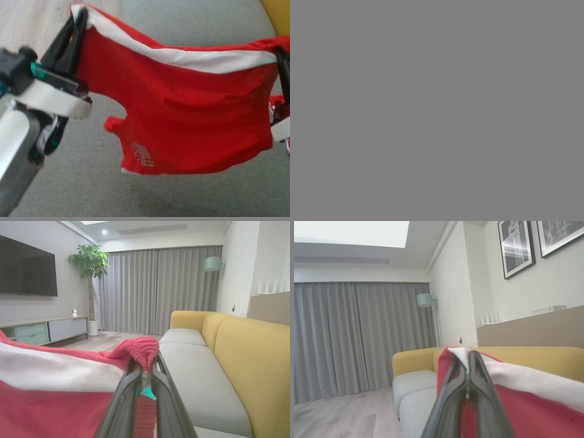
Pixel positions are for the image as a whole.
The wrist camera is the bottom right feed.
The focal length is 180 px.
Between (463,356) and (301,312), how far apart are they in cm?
411.3

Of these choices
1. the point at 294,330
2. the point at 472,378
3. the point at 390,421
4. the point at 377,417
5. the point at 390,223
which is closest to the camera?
the point at 472,378

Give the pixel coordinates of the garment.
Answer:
(560, 427)

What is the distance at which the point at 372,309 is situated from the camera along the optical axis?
3722 millimetres

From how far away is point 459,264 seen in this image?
2.389 meters

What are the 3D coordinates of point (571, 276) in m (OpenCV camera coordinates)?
(0.957, -0.392, 1.165)

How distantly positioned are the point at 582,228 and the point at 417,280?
3294 mm

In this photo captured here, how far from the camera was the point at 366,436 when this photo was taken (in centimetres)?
163.3

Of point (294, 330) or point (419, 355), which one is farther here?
point (294, 330)

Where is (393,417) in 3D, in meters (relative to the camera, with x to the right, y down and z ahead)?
(-0.499, 0.983, 1.972)

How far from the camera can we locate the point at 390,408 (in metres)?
2.281

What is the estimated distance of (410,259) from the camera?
3.603 meters

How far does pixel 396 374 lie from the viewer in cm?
283.4

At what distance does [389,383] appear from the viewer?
361.3 cm

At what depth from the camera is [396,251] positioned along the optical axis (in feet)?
10.774

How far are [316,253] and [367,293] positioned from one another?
976 millimetres

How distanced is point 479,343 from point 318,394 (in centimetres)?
308.7
